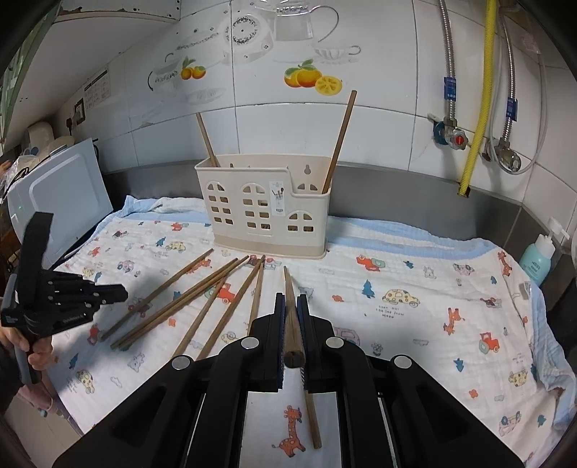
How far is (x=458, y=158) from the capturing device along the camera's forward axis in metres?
0.304

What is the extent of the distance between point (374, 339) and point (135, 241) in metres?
0.475

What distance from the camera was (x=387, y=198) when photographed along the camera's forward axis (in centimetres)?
37.4

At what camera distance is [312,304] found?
27.1 centimetres

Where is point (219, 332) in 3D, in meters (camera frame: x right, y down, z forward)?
(-0.081, 0.104, 0.238)

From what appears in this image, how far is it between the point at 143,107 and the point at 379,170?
56.0 centimetres

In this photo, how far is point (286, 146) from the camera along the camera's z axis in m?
0.390

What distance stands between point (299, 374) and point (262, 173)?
23.6 centimetres

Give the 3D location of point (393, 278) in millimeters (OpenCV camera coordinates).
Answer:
(155, 49, 299)

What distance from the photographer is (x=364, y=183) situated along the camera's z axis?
369 mm

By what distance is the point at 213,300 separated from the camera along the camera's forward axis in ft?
0.918

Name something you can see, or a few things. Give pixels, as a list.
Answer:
- held chopstick (290, 324)

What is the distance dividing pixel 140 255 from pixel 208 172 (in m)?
0.223

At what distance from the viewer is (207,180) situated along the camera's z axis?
299 millimetres

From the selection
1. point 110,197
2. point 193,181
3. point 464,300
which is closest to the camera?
point 464,300

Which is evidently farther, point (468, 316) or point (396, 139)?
point (396, 139)

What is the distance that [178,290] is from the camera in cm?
29.3

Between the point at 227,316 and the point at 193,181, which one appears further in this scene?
the point at 193,181
